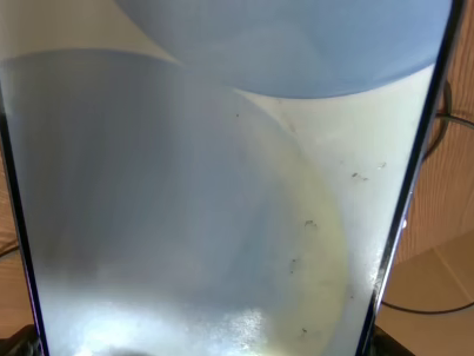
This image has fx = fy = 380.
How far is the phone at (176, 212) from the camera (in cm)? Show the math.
Physical size: about 7.3 cm
Edge pixels: (14, 212), (405, 212)
Size in pixels = 405 - 14 = 391 px
Depth = focal length * physical size / size in pixels = 380 * 7.3 / 391 = 7.1 cm
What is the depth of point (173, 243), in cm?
7.5
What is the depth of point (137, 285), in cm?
7.9
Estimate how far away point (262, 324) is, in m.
0.082
